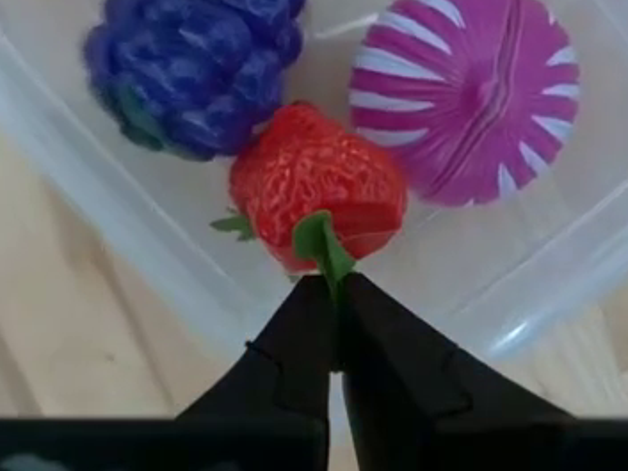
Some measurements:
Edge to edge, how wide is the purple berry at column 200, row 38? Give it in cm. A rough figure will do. Approximately 4 cm.
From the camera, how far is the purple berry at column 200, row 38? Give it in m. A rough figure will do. Approximately 0.13 m.
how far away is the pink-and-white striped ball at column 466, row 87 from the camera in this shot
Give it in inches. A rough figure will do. Approximately 5 in.
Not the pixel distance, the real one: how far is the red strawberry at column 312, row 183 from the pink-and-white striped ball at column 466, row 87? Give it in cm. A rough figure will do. Approximately 4 cm.
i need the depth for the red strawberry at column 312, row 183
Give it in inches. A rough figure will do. Approximately 5 in.
